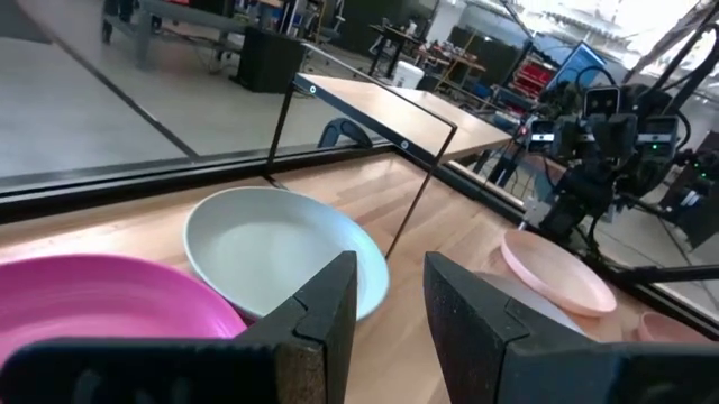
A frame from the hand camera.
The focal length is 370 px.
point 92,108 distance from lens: 2.17m
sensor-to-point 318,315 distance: 0.07m
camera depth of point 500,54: 4.50m
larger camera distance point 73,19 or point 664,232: Point 664,232
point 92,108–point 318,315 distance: 2.73m
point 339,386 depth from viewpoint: 0.07m
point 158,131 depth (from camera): 2.26m
